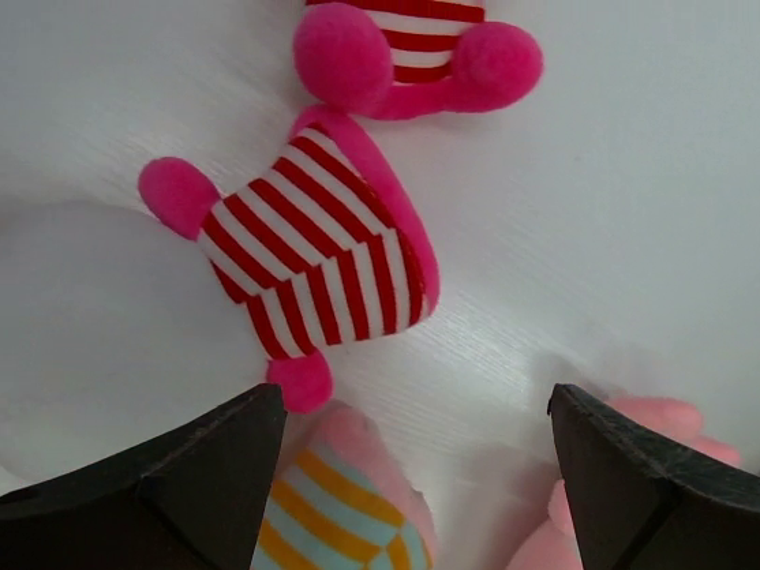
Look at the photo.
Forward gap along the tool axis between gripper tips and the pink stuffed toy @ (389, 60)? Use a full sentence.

Moving straight along its axis, the tool tip reaches the level of the pink stuffed toy @ (389, 60) after 14.4cm.

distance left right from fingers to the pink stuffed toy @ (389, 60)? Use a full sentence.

The lateral offset of the pink stuffed toy @ (389, 60) from the gripper fingertips is 1.3cm left.

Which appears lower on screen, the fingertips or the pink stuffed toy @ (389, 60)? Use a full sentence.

The fingertips are lower in the frame.

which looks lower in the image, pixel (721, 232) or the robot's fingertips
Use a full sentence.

In the image, the robot's fingertips appear lower than pixel (721, 232).

